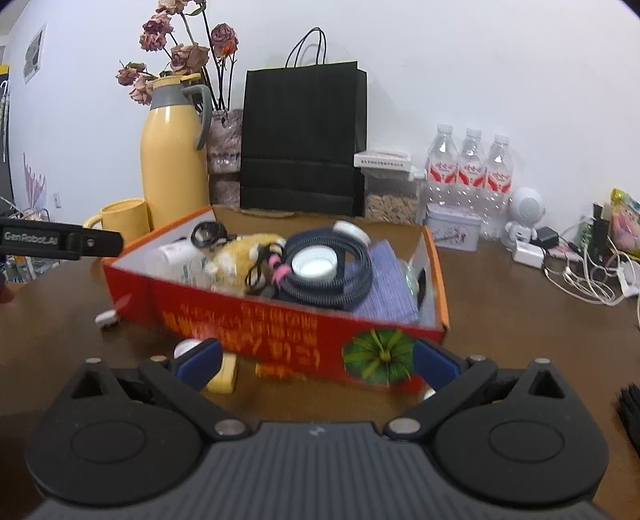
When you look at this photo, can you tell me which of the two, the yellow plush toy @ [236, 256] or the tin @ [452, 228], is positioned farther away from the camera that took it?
The tin is the more distant one.
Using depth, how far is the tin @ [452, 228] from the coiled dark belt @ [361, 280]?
Roughly 31.7cm.
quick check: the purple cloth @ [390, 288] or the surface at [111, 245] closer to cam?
It's the surface at [111, 245].
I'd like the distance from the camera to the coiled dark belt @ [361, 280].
Somewhere near 26.3cm.
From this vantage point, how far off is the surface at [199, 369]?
It's 10.3cm away.
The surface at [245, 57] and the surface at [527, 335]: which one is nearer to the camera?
The surface at [527, 335] is the nearer one.
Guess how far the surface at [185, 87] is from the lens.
45.3cm or so.
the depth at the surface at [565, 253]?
About 49.0cm from the camera.
